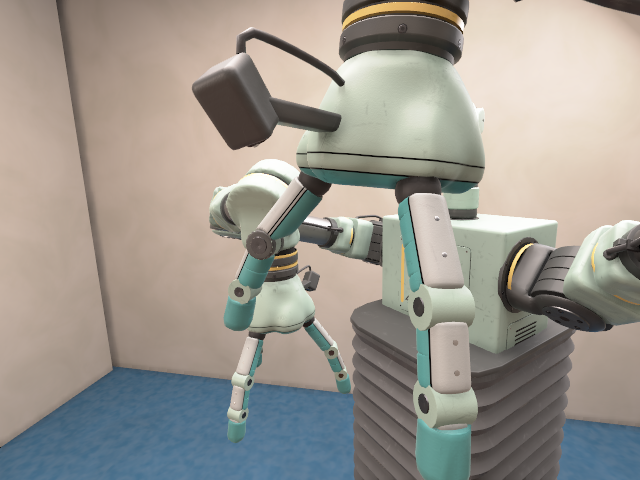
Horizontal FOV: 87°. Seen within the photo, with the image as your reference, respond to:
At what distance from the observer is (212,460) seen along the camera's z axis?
1626 mm

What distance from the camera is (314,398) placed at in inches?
81.05

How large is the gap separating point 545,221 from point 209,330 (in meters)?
2.081

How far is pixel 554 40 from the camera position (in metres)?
1.532

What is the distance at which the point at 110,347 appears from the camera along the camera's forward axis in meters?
2.447

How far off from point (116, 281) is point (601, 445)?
2.929 metres

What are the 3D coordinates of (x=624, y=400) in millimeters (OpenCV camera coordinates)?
(1571, 828, 1753)

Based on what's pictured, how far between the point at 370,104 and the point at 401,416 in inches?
23.96

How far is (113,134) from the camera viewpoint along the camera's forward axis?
211.5cm

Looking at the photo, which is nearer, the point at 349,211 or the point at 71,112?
the point at 349,211

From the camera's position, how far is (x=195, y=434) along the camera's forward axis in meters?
1.795

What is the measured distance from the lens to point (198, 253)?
2142 mm

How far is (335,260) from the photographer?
6.407ft

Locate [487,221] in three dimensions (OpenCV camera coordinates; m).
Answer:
(0.302, -0.033, 0.614)

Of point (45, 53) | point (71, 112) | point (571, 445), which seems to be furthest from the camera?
point (71, 112)

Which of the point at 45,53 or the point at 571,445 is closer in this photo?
the point at 571,445

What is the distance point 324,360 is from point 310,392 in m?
0.228

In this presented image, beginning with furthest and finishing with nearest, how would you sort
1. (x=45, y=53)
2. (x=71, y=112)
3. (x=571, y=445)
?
1. (x=71, y=112)
2. (x=45, y=53)
3. (x=571, y=445)

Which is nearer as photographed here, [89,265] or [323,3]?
[323,3]

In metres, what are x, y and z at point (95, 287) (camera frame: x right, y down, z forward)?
(-1.504, 0.318, 2.277)

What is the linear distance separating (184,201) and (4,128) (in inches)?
36.13

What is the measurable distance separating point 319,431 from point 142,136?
198.5 centimetres

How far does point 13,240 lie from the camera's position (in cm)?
178.5
